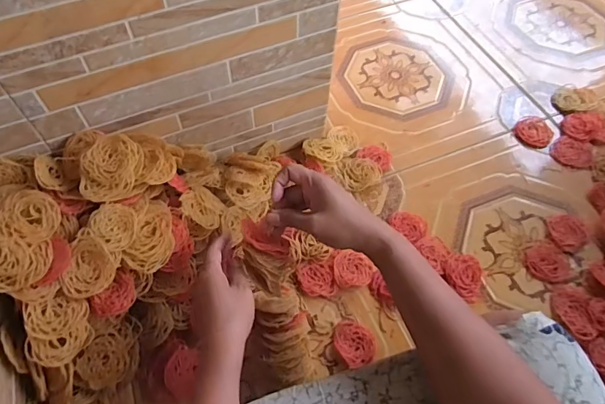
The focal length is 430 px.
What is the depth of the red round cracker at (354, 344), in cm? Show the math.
Edges: (354, 321), (354, 369)
Actual size ≈ 6.4 cm
Apparent size = 369 - 321 = 48 px
Distance from the camera = focal length * actual size / apparent size = 430 * 6.4 / 48 = 57.3 cm
